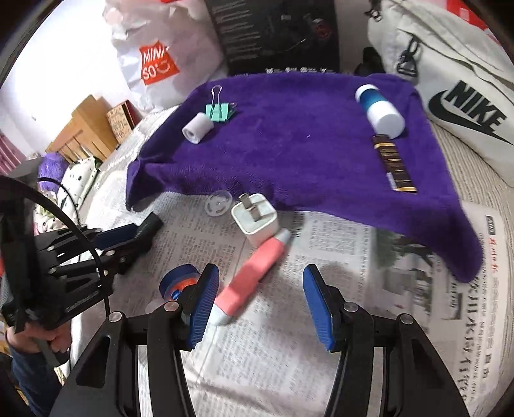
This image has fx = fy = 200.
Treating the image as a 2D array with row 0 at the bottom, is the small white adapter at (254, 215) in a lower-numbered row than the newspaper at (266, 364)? no
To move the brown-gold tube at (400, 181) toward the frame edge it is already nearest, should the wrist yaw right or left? left
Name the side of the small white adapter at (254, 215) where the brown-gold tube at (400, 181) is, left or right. right
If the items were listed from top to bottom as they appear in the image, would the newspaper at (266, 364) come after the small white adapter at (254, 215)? yes
